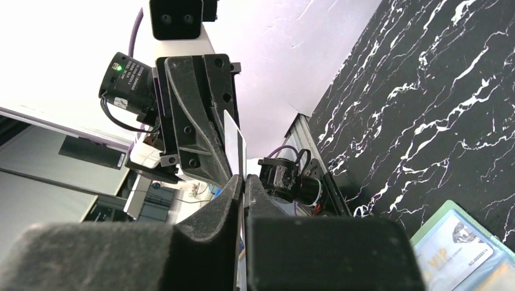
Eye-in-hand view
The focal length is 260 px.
Relative to the hand, does the white card seen at x=451, y=254 fall on the left or right?
Answer: Right.
How far does the white card seen at x=451, y=254 lie from the point of view of this shot in mm?
Answer: Around 292 millimeters.
